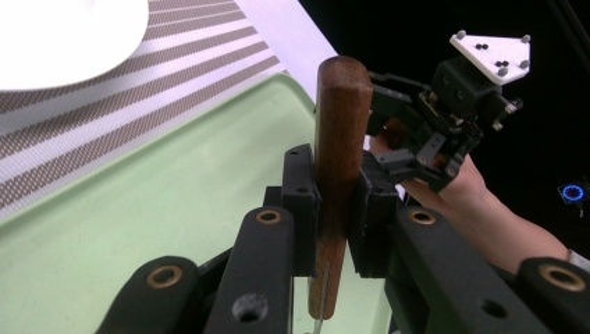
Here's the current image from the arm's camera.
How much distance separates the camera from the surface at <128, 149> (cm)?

Approximately 20.8 centimeters.

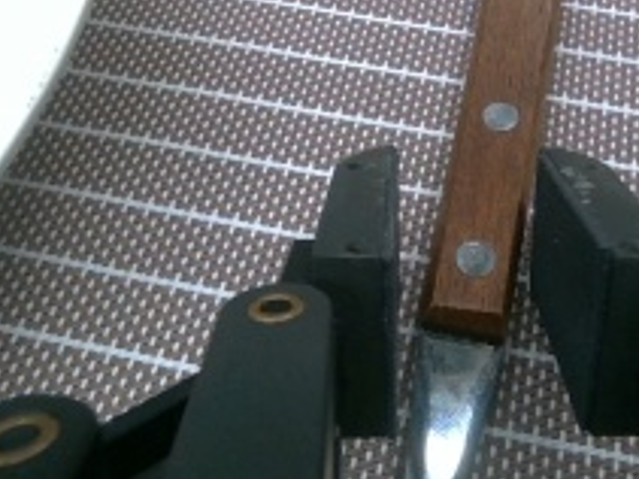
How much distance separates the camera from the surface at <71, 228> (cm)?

Approximately 12.4 centimeters.

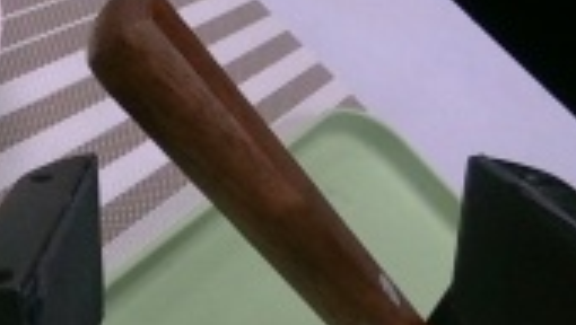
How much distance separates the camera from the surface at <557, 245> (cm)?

Approximately 8.6 centimeters.

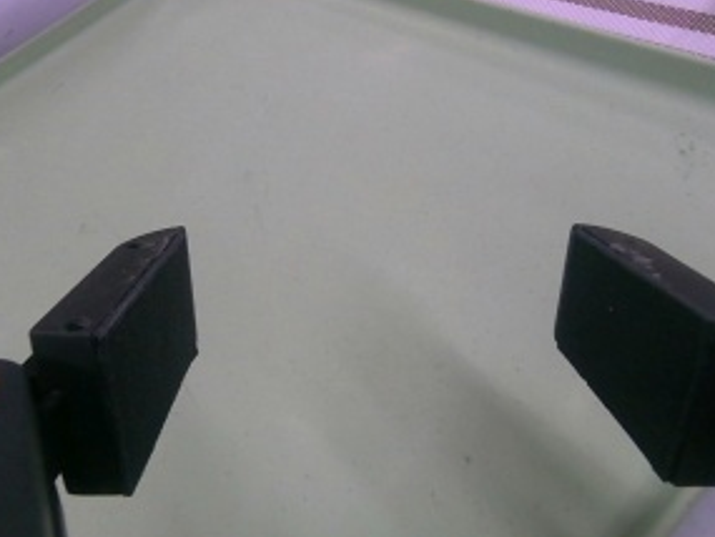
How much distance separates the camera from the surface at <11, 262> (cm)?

Approximately 21.7 centimeters.

